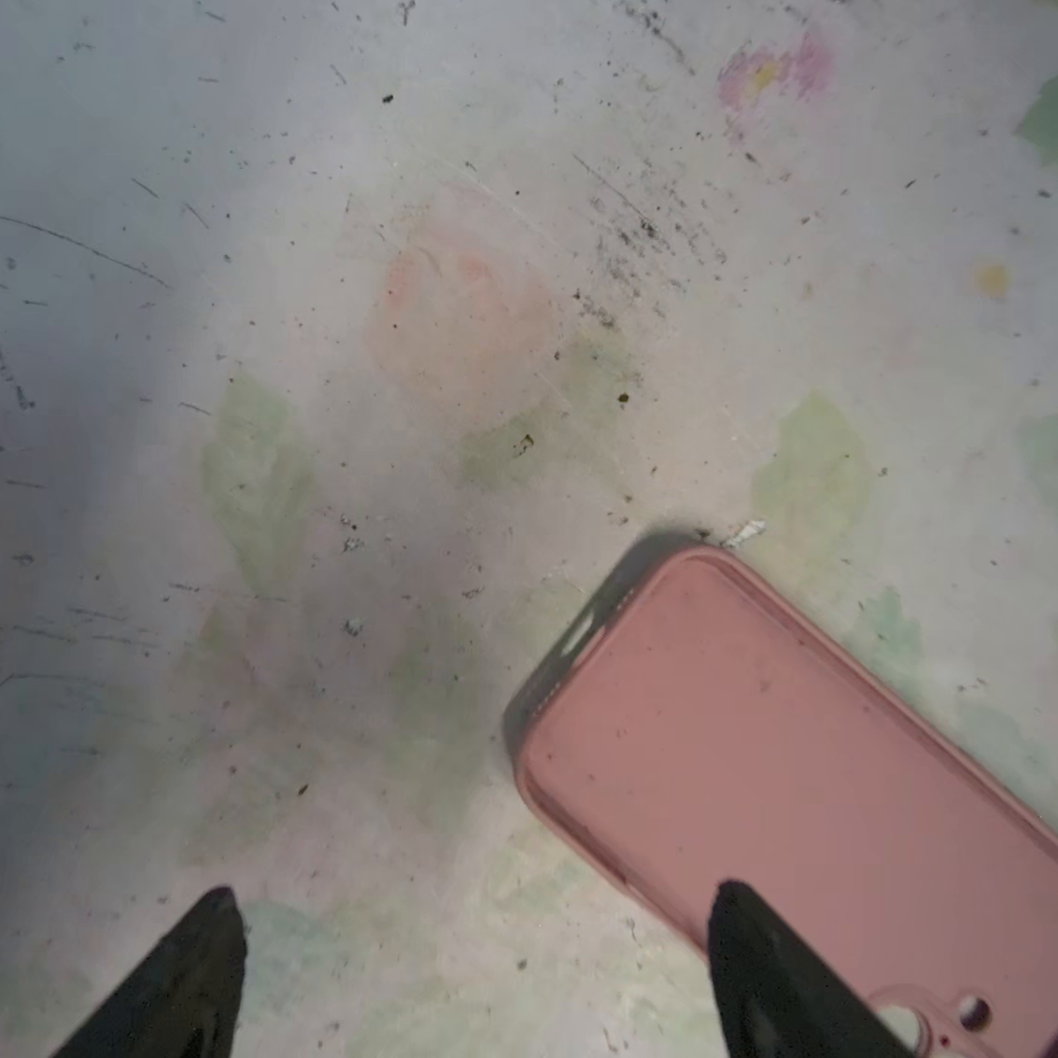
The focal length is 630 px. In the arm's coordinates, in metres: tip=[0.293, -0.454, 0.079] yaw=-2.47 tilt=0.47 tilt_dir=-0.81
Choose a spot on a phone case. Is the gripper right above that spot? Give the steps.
Phone case: pixel (811, 771)
Spot straight below the gripper: (477, 762)
Gap right in the picture ≈ 0.083 m
Gap up in the picture ≈ -0.001 m
Picture right, in the arm's axes = (cos(yaw), sin(yaw)) = (cos(-2.47), sin(-2.47)) = (-0.783, -0.622)
Picture up, in the arm's axes = (-sin(yaw), cos(yaw)) = (0.622, -0.783)
Move = gap right × picture right + gap up × picture up = 0.083 × (-0.783, -0.622) + (-0.001) × (0.622, -0.783) = (-0.066, -0.051) m
Target = tip + move = (0.293, -0.454) + (-0.066, -0.051) = (0.227, -0.505) m
Length of the move = √((-0.066)² + (-0.051)²) = 0.083 m
Lined up (within 0.02 m)? 0.083 ≥ 0.02, so no
